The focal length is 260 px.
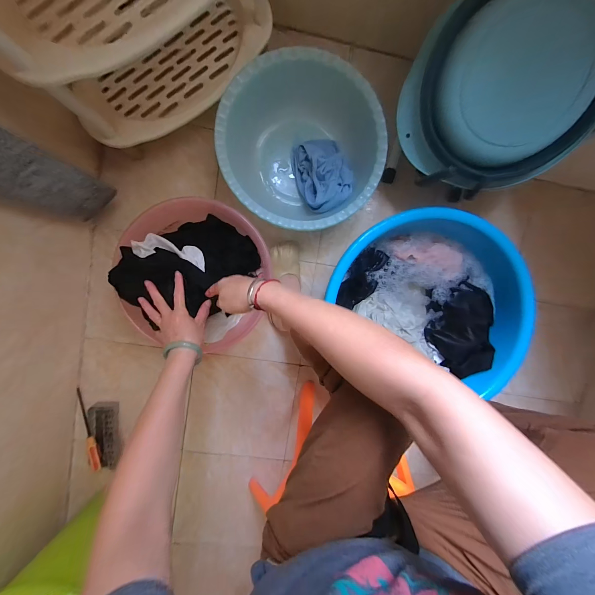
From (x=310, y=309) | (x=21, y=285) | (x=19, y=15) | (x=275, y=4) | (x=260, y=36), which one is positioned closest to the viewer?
(x=310, y=309)

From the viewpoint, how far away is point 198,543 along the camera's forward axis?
780 mm

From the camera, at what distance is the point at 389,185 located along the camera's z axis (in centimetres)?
73.1

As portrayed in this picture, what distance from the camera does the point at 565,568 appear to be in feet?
0.462

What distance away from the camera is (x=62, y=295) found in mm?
600

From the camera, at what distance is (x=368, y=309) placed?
0.642 m

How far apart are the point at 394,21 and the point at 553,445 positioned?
36.64 inches

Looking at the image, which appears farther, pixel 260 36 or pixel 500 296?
pixel 500 296

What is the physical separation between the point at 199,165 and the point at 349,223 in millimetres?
432

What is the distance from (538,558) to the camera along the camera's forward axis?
0.488 feet

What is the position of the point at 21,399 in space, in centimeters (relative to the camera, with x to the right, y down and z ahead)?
(-58.6, 21.6, 55.6)

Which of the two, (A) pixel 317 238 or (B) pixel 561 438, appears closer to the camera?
(B) pixel 561 438

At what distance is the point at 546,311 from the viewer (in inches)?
36.11

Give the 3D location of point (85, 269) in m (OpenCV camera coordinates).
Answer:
(-0.535, -0.070, 0.661)

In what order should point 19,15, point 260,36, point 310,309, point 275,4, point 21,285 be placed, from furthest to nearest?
1. point 275,4
2. point 260,36
3. point 21,285
4. point 19,15
5. point 310,309

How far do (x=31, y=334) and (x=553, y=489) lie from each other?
813mm

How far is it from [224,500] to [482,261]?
0.980m

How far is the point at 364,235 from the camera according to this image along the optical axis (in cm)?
57.4

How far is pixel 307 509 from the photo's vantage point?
34.7cm

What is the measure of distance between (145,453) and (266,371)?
0.428 meters

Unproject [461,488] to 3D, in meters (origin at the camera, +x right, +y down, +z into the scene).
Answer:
(0.120, 0.140, 0.193)

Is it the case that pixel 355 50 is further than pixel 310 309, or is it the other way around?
pixel 355 50

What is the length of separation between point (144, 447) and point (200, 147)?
0.671 metres
